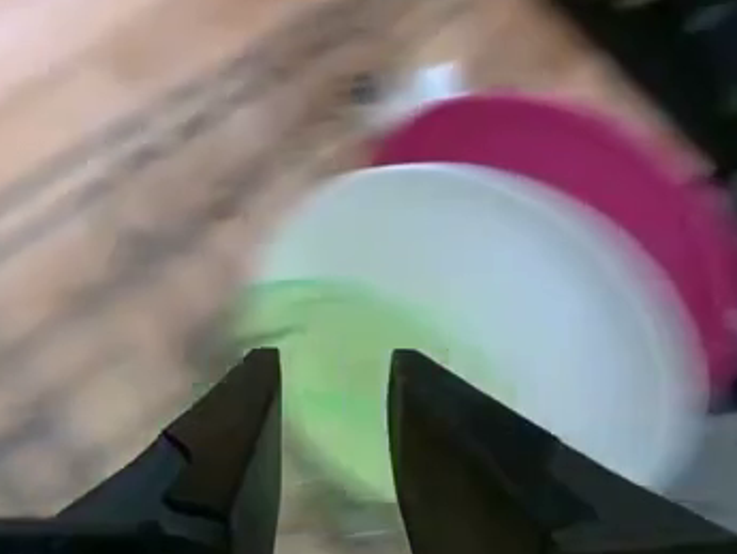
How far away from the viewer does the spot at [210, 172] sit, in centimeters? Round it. 44 centimeters
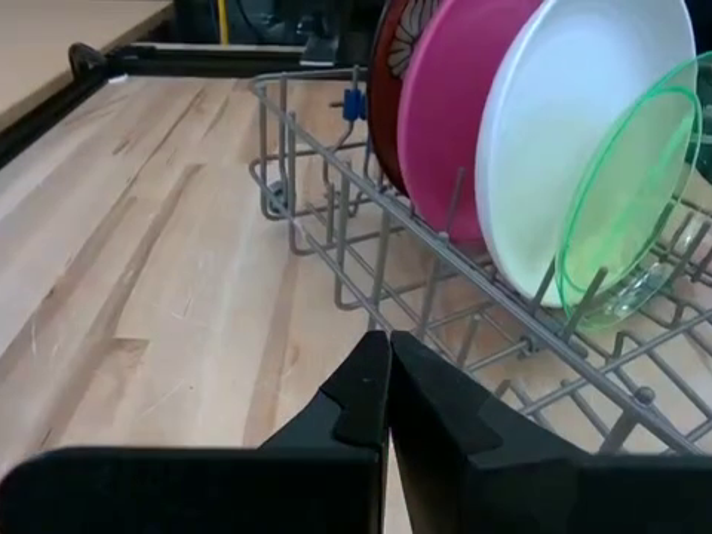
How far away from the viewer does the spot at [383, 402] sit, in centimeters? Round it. 7 centimeters
